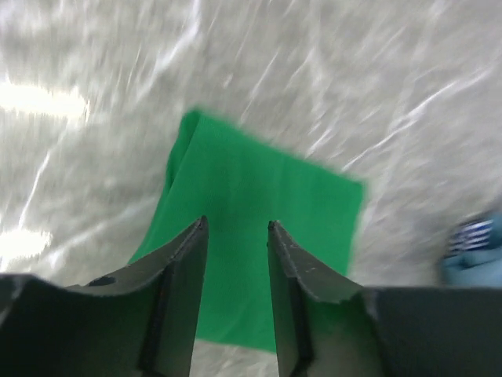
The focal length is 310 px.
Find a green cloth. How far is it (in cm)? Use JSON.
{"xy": [227, 177], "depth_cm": 25.3}
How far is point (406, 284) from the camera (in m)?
0.39
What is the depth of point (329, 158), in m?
0.31
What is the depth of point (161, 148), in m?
0.24
